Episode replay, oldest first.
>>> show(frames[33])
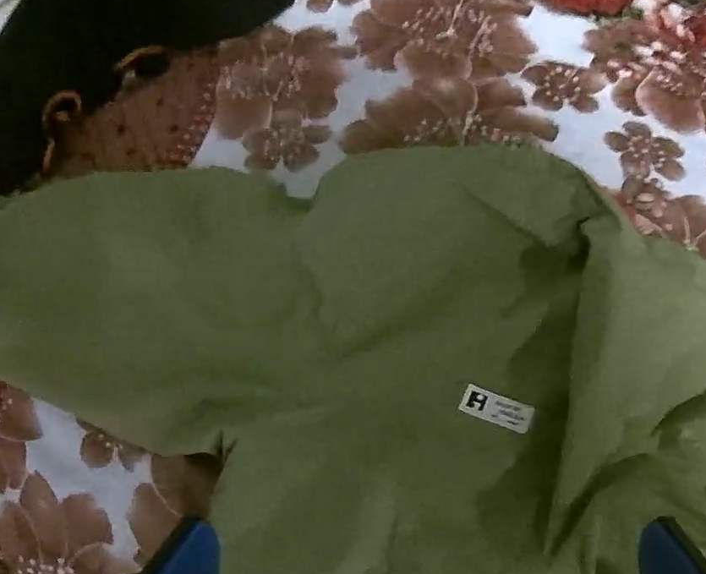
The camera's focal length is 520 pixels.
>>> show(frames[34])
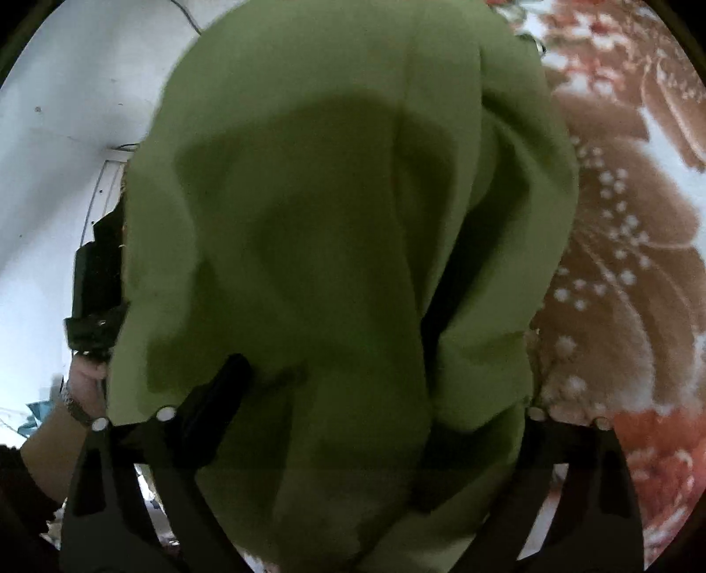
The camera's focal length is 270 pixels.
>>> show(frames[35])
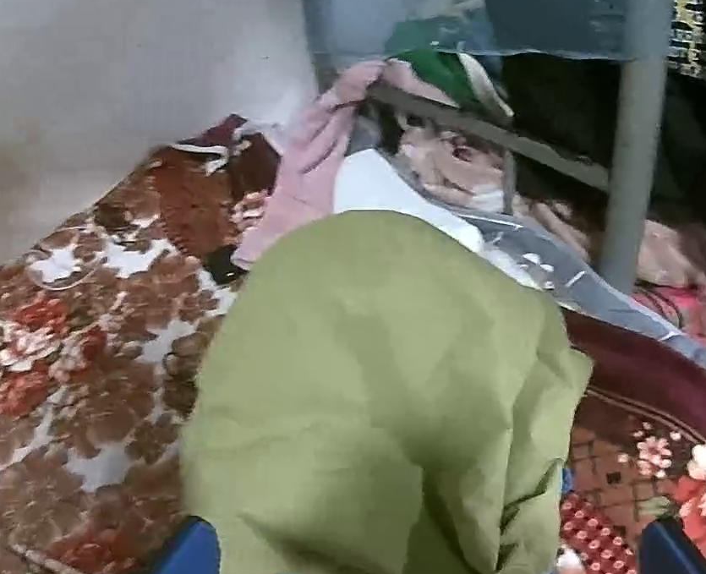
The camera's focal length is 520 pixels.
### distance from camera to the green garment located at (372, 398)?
Roughly 39.6 cm

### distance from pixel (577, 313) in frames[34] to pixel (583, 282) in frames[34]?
Roughly 1.4 cm

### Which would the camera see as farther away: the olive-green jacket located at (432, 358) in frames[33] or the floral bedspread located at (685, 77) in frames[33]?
The floral bedspread

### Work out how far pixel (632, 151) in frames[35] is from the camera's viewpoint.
Roughly 50.3 cm

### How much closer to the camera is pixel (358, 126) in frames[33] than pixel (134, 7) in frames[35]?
43.1 cm

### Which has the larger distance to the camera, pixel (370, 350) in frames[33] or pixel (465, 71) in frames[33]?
Pixel (465, 71) in frames[33]

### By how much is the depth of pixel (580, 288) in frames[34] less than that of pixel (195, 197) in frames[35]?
97.9 cm

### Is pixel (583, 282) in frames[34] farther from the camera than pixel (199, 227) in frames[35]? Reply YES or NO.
NO

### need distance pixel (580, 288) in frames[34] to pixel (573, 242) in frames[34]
Roughly 2.1 cm

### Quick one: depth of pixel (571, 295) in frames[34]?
Roughly 8.7 cm

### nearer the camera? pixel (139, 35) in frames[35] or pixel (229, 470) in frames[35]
Pixel (229, 470) in frames[35]

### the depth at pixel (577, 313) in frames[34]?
Roughly 8.5 cm

